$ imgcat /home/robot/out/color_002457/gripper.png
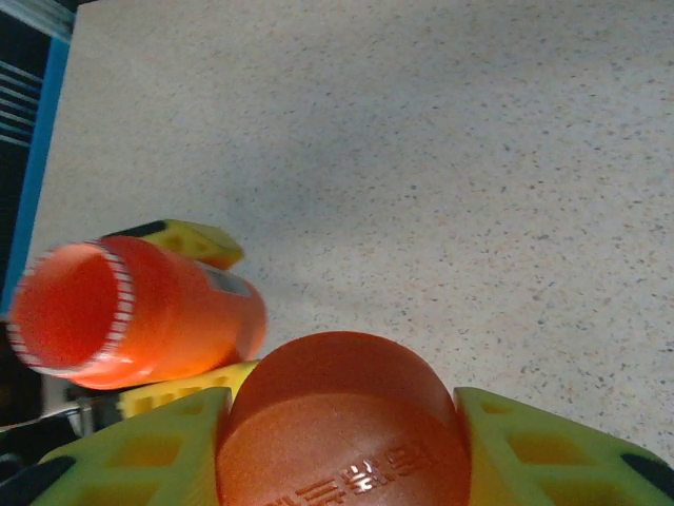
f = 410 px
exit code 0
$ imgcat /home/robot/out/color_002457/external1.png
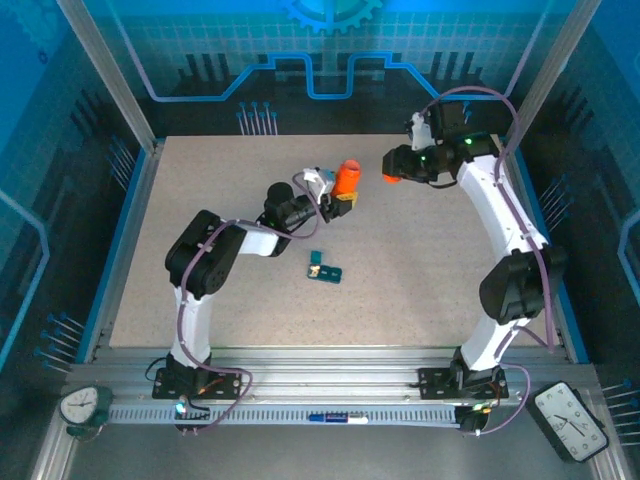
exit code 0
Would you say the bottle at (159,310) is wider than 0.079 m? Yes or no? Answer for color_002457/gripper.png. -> No
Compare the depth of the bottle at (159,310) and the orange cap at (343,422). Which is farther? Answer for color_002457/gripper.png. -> The bottle
